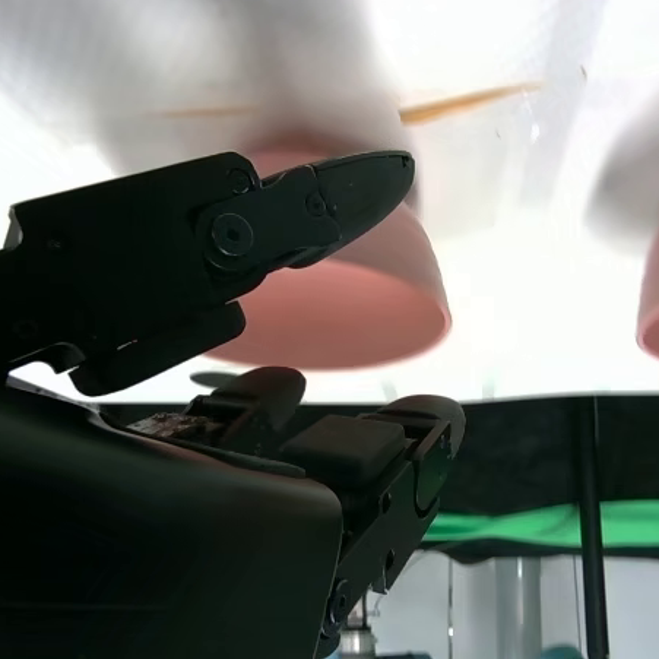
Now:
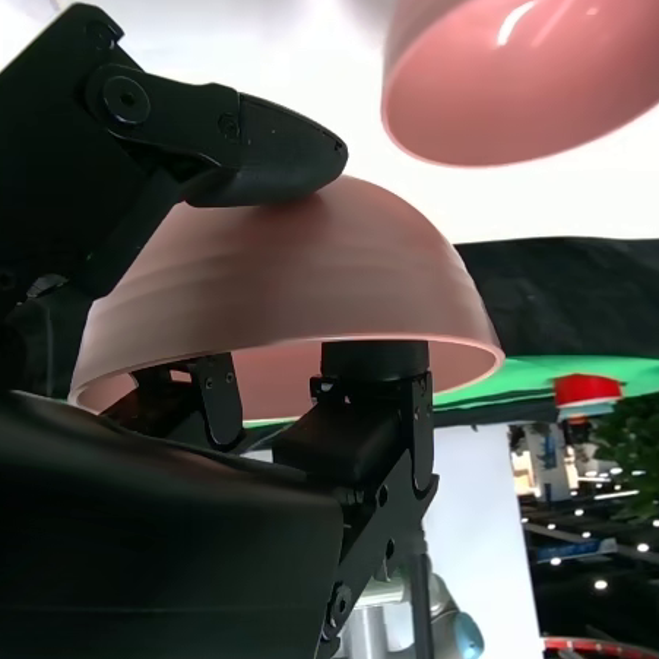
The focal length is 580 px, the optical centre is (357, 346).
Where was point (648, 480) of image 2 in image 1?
out of view
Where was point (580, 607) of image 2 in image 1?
out of view
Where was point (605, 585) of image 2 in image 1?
out of view
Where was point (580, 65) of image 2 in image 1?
out of view
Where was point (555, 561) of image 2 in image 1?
out of view
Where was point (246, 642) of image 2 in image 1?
on the gripper
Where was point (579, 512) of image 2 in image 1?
out of view
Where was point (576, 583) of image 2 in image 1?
out of view
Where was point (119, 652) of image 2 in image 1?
on the gripper
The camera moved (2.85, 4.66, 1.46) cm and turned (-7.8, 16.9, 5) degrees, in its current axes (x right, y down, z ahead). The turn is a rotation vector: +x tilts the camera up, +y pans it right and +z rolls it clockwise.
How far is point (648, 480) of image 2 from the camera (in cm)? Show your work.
Match in image 1: out of view, so can't triangulate
Estimated depth: about 351.8 cm
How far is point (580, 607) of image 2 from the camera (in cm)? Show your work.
Match in image 1: out of view, so can't triangulate
Estimated depth: about 499.3 cm
